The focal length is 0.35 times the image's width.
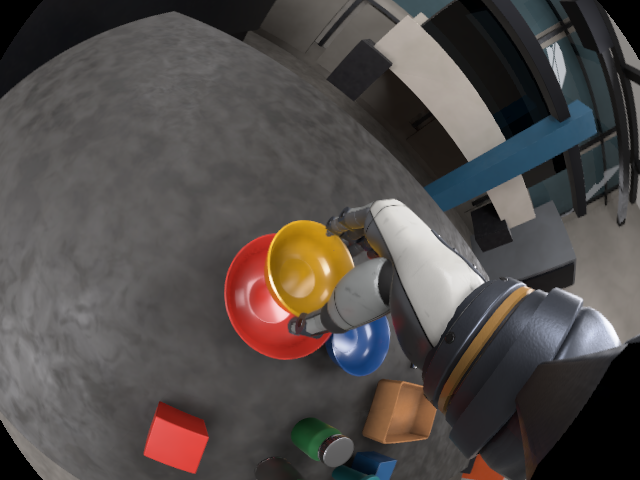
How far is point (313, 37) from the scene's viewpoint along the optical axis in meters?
1.999

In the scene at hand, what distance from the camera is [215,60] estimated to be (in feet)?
1.241

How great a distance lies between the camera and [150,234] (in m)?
0.224

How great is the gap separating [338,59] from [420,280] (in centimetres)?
317.1

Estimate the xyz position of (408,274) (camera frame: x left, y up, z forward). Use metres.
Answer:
(-0.035, -0.014, 0.081)

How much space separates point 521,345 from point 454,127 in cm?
184.7

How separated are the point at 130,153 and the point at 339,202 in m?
0.390

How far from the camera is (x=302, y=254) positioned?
220mm

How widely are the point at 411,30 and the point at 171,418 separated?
1862 millimetres

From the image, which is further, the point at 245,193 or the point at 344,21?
the point at 344,21

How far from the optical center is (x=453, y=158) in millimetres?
2760

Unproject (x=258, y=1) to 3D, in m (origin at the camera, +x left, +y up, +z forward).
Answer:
(0.463, 1.796, 0.911)

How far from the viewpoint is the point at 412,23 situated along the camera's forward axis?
833 mm

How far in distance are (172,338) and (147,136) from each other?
302 millimetres

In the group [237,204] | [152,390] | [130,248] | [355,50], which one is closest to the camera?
[152,390]

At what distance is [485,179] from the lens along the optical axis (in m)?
1.308

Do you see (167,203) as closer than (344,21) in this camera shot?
Yes

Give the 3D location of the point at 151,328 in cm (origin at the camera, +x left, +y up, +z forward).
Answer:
(19.7, -10.4, 19.2)

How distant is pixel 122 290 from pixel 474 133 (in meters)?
2.009

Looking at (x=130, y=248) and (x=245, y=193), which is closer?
(x=130, y=248)

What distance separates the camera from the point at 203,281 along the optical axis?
249mm

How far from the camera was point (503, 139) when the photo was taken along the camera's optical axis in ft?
3.897

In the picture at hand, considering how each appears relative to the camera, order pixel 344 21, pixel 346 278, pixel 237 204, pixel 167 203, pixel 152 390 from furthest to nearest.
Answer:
pixel 344 21, pixel 237 204, pixel 167 203, pixel 152 390, pixel 346 278
